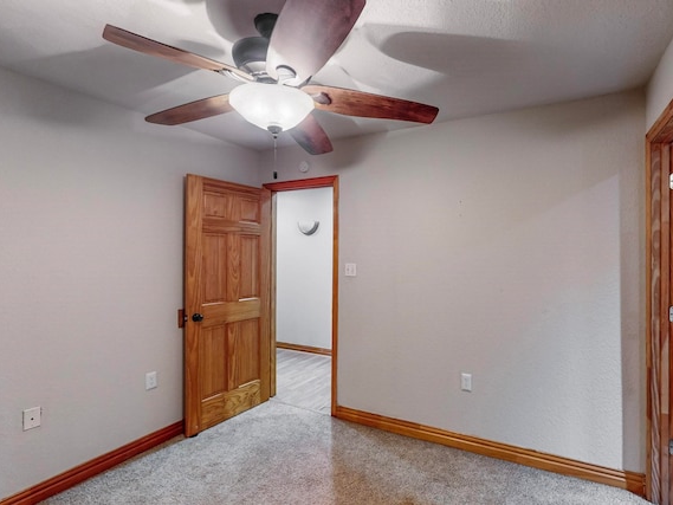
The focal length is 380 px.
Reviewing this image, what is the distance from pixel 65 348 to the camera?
219 cm

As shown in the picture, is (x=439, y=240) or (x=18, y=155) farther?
(x=439, y=240)

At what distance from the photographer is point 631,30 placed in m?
1.61

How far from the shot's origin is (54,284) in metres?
2.14

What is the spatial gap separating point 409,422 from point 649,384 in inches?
58.6

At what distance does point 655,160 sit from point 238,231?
9.21 feet

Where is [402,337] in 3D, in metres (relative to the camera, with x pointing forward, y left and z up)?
(2.89, -0.50, -0.64)

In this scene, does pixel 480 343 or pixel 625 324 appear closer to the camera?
pixel 625 324

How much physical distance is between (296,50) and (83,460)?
256 centimetres

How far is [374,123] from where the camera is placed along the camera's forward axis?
9.09 feet

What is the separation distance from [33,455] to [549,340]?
120 inches

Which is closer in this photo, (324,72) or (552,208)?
(324,72)

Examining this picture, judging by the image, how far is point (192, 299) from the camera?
2804 millimetres

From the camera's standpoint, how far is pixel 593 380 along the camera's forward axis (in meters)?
2.29

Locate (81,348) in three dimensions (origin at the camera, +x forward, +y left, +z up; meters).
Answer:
(2.26, 1.52, -0.57)

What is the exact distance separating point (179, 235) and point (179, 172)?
48 centimetres

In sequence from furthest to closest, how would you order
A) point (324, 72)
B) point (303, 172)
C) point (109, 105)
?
point (303, 172) > point (109, 105) > point (324, 72)

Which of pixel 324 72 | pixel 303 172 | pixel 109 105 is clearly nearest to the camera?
pixel 324 72

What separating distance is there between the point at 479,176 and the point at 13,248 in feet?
9.15

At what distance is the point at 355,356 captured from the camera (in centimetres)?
309

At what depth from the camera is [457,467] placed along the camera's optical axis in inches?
95.4

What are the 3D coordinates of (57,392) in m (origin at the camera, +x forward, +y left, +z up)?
(2.15, 1.58, -0.79)

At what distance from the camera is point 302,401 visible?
3494 millimetres
